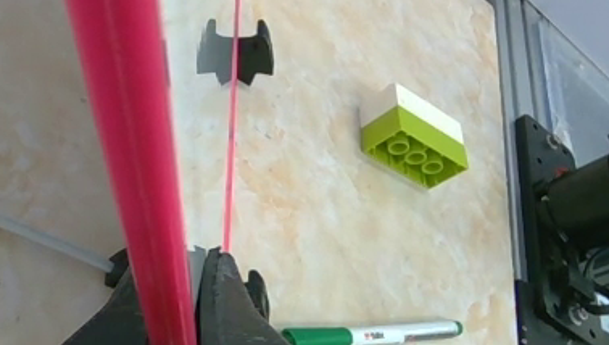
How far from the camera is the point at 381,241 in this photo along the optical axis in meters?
0.427

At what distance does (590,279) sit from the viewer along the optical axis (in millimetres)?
570

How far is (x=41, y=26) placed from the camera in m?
0.313

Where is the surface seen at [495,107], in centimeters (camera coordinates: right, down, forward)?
(15.8, -5.5, 62.8)

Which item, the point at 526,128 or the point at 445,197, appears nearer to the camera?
the point at 445,197

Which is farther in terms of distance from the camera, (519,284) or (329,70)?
(519,284)

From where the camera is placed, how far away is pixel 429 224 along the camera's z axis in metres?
0.472

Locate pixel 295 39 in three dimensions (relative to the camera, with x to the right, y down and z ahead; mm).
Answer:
(-7, -87, 461)

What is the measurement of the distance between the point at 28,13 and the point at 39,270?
0.127 metres

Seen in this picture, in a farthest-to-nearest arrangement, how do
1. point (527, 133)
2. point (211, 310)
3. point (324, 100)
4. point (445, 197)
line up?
point (527, 133) > point (445, 197) > point (324, 100) > point (211, 310)

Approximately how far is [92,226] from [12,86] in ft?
0.233

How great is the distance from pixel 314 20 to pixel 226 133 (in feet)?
0.502

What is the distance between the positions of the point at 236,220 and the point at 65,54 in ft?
0.382

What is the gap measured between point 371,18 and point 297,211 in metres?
0.219

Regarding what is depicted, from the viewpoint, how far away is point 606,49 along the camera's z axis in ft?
2.811

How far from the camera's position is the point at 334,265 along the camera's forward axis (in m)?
0.387

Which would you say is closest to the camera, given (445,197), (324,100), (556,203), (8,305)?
(8,305)

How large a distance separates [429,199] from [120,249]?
0.253 meters

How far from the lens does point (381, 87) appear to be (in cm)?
51.0

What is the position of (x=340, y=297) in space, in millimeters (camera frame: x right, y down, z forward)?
(18, 67, 380)

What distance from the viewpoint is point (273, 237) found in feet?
1.191

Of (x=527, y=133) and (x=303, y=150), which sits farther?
(x=527, y=133)

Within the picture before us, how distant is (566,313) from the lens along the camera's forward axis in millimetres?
528
